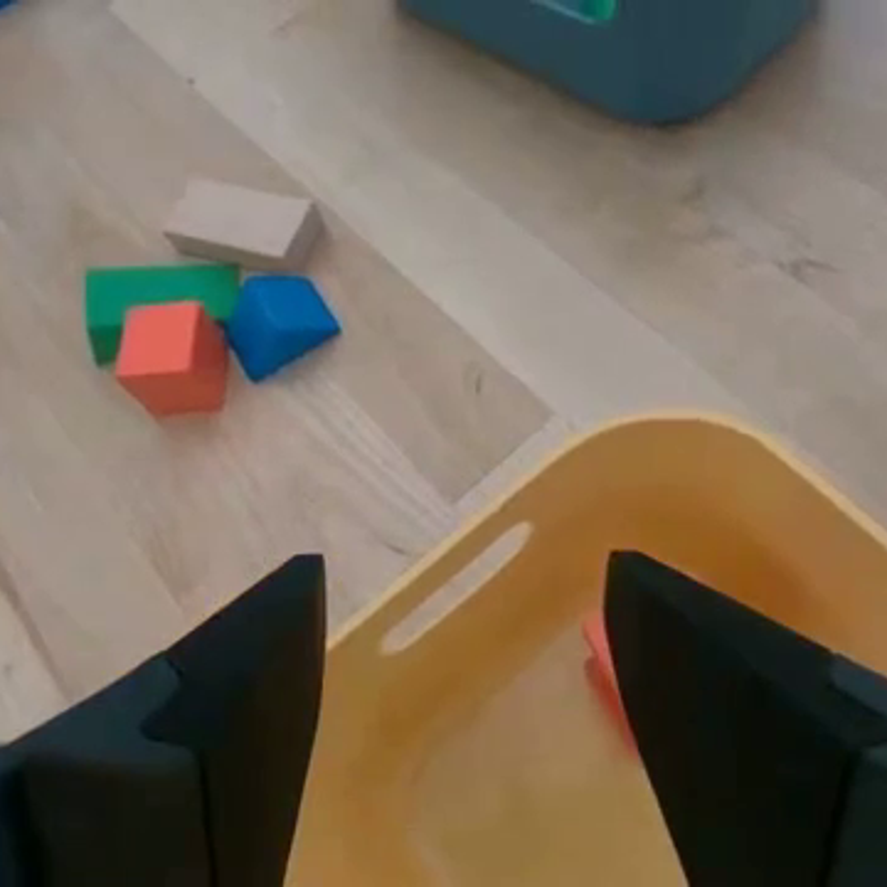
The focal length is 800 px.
- If the hand sits mid-frame, which side of it, right or left, has more room to spare because of the blue block at (279, 321)?
= right
- To back away from the red block at (171, 368), should the gripper move toward the left or right side of the image?
= right
